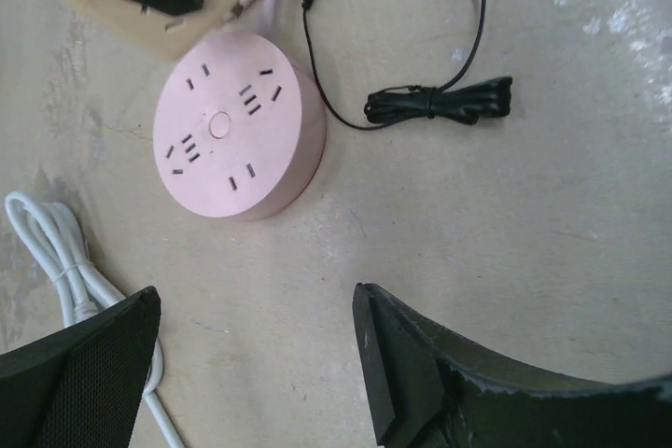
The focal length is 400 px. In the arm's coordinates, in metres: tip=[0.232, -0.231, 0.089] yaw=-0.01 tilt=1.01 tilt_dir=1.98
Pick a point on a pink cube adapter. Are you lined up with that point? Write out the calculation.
Pink cube adapter: at (241, 121)
Where the gripper would land, going straight down: (344, 279)
Offset right in the image ≈ -0.044 m
Offset up in the image ≈ 0.082 m
Image right, in the arm's axes = (cos(yaw), sin(yaw)) = (cos(-0.01), sin(-0.01)) = (1.000, -0.010)
Image up, in the arm's axes = (-sin(yaw), cos(yaw)) = (0.010, 1.000)
Move = offset right × image right + offset up × image up = -0.044 × (1.000, -0.010) + 0.082 × (0.010, 1.000) = (-0.043, 0.082) m
Goal = tip + move = (0.232, -0.231) + (-0.043, 0.082) = (0.189, -0.149) m
Distance to move = √((-0.043)² + 0.082²) = 0.093 m
Lined up (within 0.02 m)? 0.093 ≥ 0.02, so no
